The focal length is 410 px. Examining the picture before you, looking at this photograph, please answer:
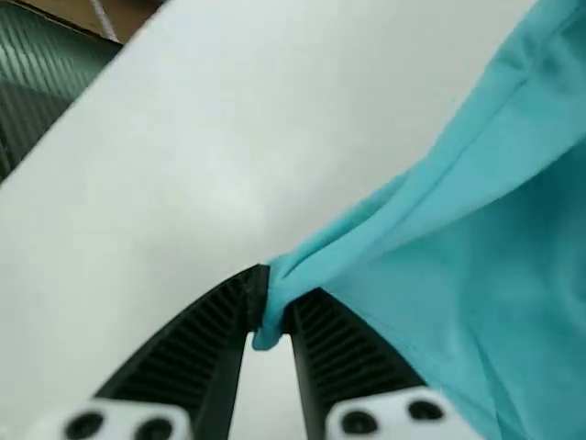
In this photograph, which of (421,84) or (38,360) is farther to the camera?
(38,360)

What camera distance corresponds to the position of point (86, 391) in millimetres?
373

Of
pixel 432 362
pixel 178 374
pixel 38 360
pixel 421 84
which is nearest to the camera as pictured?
pixel 178 374

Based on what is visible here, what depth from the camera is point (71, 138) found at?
392 mm

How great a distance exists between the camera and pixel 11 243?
1.393 feet

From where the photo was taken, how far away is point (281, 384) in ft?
0.964

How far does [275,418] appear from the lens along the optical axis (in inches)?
11.61

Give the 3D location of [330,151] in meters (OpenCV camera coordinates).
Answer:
(0.026, -0.048, 0.286)

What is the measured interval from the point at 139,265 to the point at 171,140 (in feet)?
0.358

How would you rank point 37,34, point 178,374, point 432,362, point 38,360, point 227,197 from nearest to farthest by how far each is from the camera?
point 178,374 → point 432,362 → point 227,197 → point 38,360 → point 37,34

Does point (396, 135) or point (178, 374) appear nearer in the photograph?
point (178, 374)

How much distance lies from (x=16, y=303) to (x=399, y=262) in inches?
15.72

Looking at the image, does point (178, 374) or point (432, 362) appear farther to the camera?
point (432, 362)

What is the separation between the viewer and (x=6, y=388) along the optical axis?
42.2cm

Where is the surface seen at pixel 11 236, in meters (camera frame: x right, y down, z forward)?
(-0.288, 0.017, 0.425)

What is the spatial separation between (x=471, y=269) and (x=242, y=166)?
0.179 meters

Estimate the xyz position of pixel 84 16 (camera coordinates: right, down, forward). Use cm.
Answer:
(-55.5, -54.3, 110.8)

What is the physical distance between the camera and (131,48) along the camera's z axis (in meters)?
0.366

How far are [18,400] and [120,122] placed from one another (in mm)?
297

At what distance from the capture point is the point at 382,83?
0.273 metres

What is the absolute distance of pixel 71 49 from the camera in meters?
1.035

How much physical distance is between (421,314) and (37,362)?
1.245ft

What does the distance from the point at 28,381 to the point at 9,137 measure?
575mm
